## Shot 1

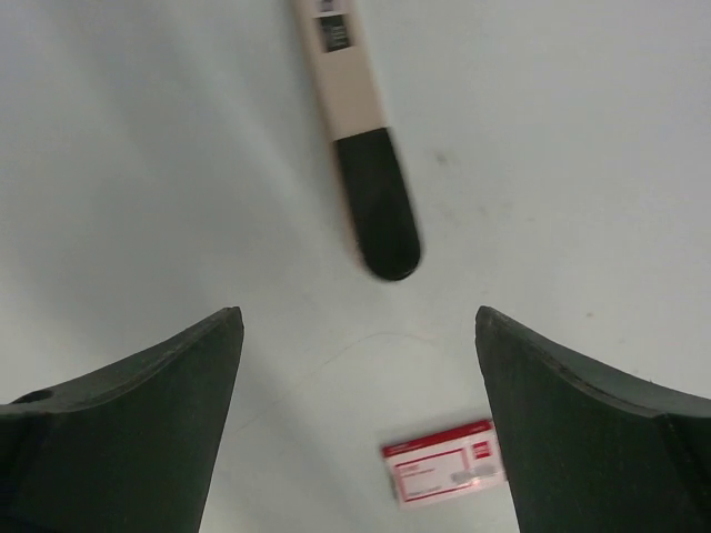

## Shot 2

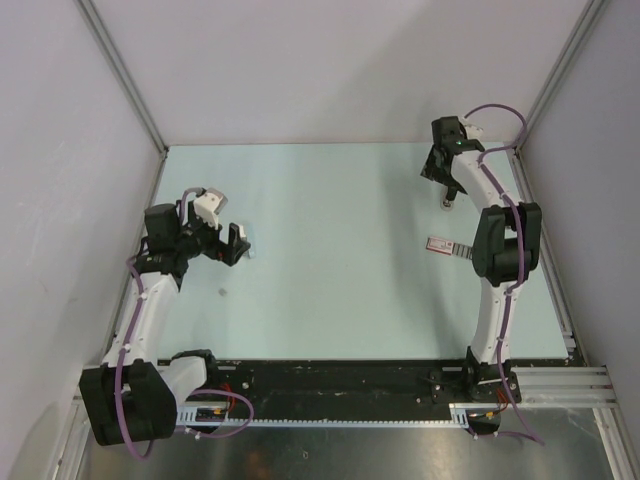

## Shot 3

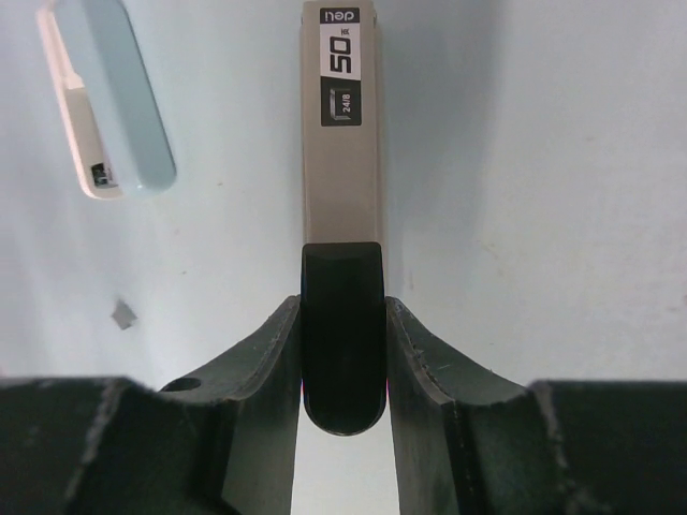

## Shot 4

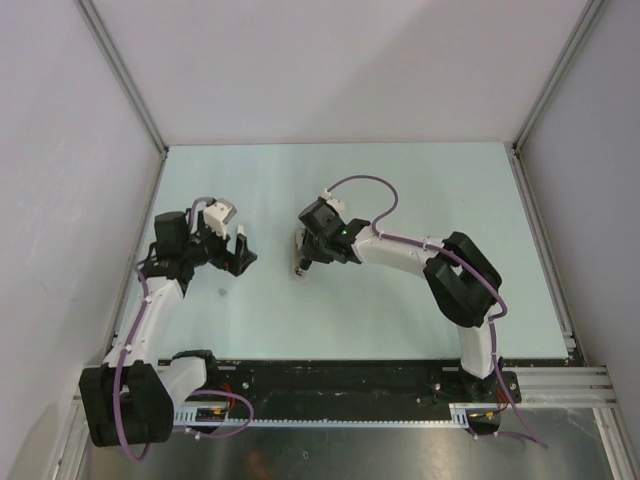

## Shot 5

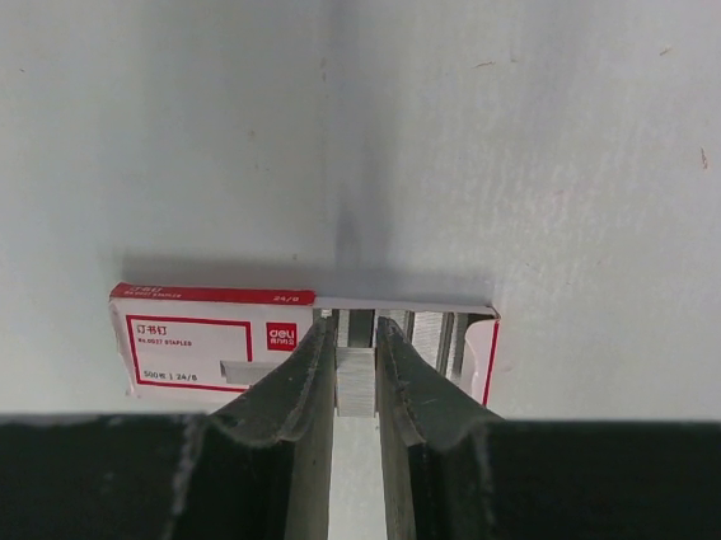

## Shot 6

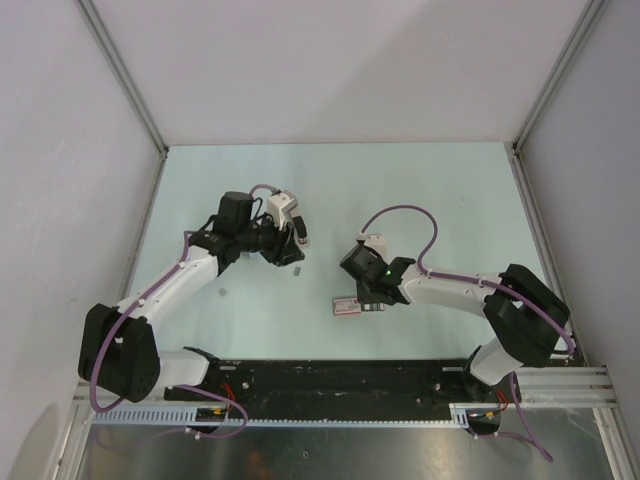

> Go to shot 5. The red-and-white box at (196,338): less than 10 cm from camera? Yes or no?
No
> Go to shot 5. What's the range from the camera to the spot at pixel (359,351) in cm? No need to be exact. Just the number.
17
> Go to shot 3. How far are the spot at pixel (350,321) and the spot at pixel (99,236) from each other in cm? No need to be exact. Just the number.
25
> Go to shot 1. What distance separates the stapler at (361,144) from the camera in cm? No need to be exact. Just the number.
21
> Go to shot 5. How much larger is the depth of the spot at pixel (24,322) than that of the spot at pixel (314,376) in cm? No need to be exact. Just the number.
8
